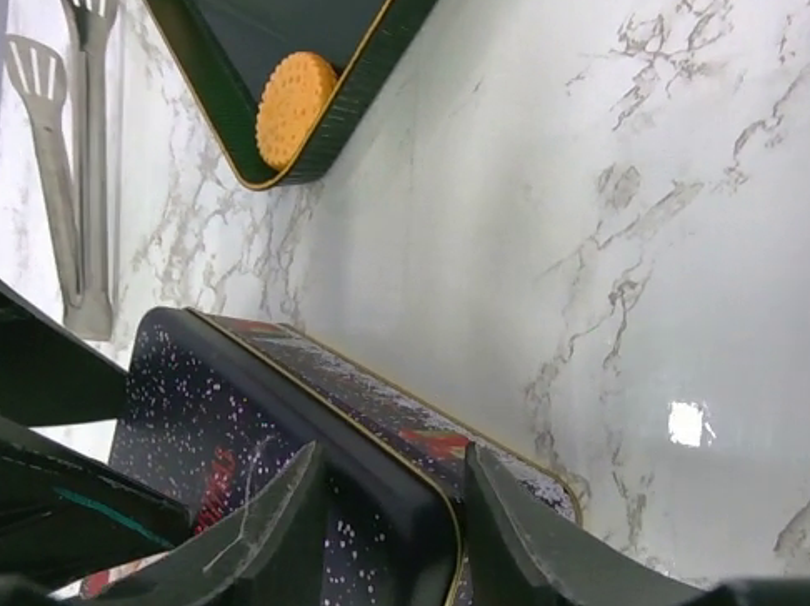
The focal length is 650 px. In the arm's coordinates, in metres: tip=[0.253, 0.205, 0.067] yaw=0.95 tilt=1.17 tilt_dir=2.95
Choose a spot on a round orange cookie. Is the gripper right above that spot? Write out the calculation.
Round orange cookie: pixel (299, 89)
Where the gripper would land: (396, 463)
Gap right in the picture ≈ -0.095 m
Gap up in the picture ≈ 0.150 m
Picture right, in the arm's axes = (cos(yaw), sin(yaw)) = (cos(0.95), sin(0.95)) = (0.582, 0.813)
Picture up, in the arm's axes = (-sin(yaw), cos(yaw)) = (-0.813, 0.582)
Move = gap right × picture right + gap up × picture up = -0.095 × (0.582, 0.813) + 0.150 × (-0.813, 0.582) = (-0.177, 0.010) m
New position = tip + move = (0.253, 0.205) + (-0.177, 0.010) = (0.076, 0.215) m
Length of the move = √((-0.177)² + 0.010²) = 0.177 m
Lined up (within 0.02 m)? 0.177 ≥ 0.02, so no
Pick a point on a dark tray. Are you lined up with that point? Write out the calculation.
Dark tray: pixel (229, 29)
Where the gripper would land: (396, 463)
Gap right in the picture ≈ -0.174 m
Gap up in the picture ≈ 0.223 m
Picture right, in the arm's axes = (cos(yaw), sin(yaw)) = (cos(0.95), sin(0.95)) = (0.582, 0.813)
Picture up, in the arm's axes = (-sin(yaw), cos(yaw)) = (-0.813, 0.582)
Move = gap right × picture right + gap up × picture up = -0.174 × (0.582, 0.813) + 0.223 × (-0.813, 0.582) = (-0.283, -0.012) m
New position = tip + move = (0.253, 0.205) + (-0.283, -0.012) = (-0.030, 0.193) m
Length of the move = √((-0.283)² + (-0.012)²) = 0.283 m
Lined up (within 0.02 m)? 0.283 ≥ 0.02, so no
